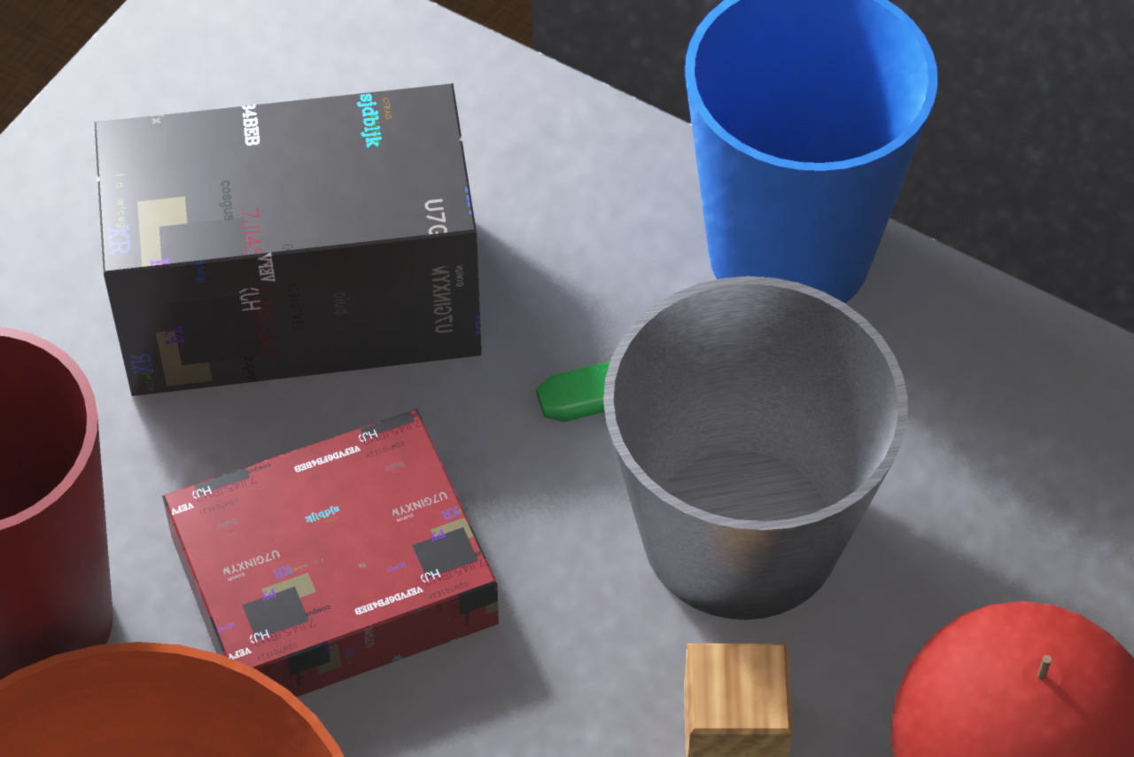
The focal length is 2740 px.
i need the depth for the box at (289, 238)
In inches, please. Answer: 34.2 in.
Tell me which of pixel (46, 66) and the block at (737, 700) is more distant from the lens. Answer: Pixel (46, 66).
Find the distance between the cup at (751, 438) and the block at (737, 700). In inches, please. Answer: 4.3 in.
